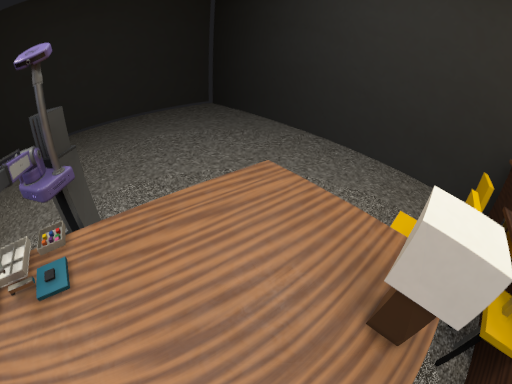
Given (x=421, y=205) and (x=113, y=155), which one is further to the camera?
(x=113, y=155)

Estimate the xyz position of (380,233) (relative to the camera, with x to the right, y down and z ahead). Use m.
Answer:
(0.497, 0.166, 0.767)

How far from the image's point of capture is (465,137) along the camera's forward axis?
2.06 metres

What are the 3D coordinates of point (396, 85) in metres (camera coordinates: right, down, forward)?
(2.203, -1.670, 2.658)

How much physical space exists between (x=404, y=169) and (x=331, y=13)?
10.073 feet

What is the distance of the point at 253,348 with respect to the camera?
41.8 cm

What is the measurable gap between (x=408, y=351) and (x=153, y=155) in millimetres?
3508

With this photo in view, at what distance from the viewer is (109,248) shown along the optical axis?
2.056 feet

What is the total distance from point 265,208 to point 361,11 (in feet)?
12.72

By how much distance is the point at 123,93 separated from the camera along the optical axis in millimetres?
5090

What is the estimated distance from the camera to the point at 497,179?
1769mm

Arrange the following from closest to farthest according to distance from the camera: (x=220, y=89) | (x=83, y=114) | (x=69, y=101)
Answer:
(x=69, y=101)
(x=83, y=114)
(x=220, y=89)

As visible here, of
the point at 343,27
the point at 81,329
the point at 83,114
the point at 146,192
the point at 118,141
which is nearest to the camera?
the point at 81,329

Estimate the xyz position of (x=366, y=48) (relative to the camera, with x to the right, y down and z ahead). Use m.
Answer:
(1.828, -2.374, 2.756)

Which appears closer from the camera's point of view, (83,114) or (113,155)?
(113,155)

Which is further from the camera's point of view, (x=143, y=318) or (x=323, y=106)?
(x=323, y=106)

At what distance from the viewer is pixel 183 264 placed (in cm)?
61.6

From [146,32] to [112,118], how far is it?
2731 millimetres

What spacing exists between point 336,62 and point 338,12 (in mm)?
998

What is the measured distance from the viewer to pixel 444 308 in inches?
10.05

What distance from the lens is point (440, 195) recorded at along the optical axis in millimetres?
338

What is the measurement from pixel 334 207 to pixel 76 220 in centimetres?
159.6

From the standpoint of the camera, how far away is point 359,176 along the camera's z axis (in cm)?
283.9
